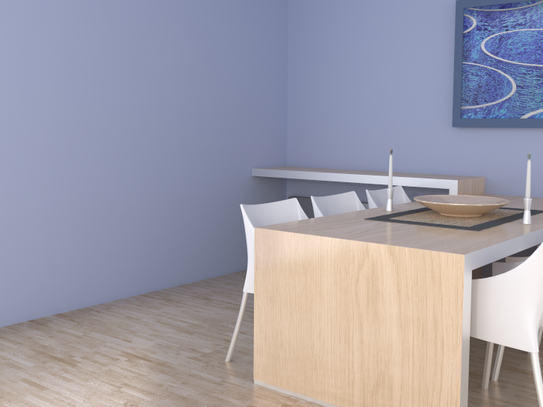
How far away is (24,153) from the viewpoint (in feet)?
13.0

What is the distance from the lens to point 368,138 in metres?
5.27

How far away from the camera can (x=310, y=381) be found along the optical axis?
2.84 metres

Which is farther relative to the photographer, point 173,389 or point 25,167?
point 25,167

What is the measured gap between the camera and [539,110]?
4311mm

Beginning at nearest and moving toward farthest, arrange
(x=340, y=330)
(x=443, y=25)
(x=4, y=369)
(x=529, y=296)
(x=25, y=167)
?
1. (x=529, y=296)
2. (x=340, y=330)
3. (x=4, y=369)
4. (x=25, y=167)
5. (x=443, y=25)

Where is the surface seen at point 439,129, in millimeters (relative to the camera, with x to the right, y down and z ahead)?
(1252, -550, 4862)

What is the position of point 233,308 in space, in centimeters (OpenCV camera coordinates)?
(-24, 68, 433)

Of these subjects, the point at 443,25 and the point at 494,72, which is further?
the point at 443,25

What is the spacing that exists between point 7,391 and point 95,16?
2376mm

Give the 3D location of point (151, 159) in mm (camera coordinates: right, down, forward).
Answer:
(-839, -310, 4677)

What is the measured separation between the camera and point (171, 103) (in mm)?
4776

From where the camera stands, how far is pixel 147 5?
455 centimetres

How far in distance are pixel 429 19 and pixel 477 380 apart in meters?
2.83

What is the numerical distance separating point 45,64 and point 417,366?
111 inches

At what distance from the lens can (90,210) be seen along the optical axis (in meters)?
4.33

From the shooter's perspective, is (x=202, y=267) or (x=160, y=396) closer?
(x=160, y=396)

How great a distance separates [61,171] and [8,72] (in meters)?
0.66

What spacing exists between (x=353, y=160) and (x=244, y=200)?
952 millimetres

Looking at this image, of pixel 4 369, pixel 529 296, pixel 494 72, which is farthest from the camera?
pixel 494 72

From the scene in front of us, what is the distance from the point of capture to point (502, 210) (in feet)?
11.9

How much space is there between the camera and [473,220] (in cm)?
323

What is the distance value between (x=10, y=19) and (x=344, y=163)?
2.74 m
